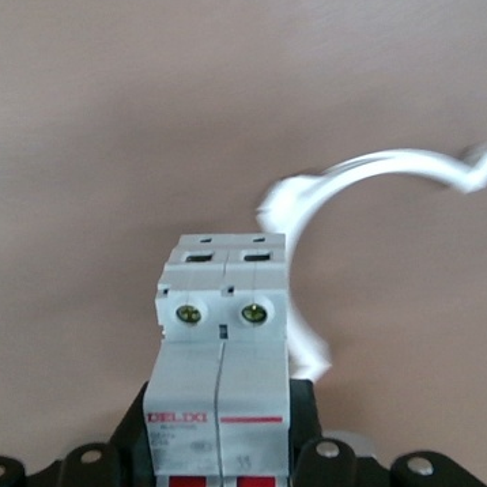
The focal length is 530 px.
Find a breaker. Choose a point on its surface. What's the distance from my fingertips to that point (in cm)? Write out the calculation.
Where the fingertips would meet: at (225, 407), depth ~ 16.4 cm
Breaker: at (216, 407), depth ~ 12.9 cm
Ahead = object depth - fingertip depth = 12.9 - 16.4 = -3.5 cm
Right of the fingertips ~ 0.0 cm
Down from the fingertips ~ -1.3 cm
Distance = sqrt(ahead**2 + right**2 + down**2) = sqrt((-3.5)**2 + 0.0**2 + (-1.3)**2) = 3.7 cm
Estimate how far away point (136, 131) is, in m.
0.253
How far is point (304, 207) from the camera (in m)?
0.247
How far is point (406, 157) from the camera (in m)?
0.249
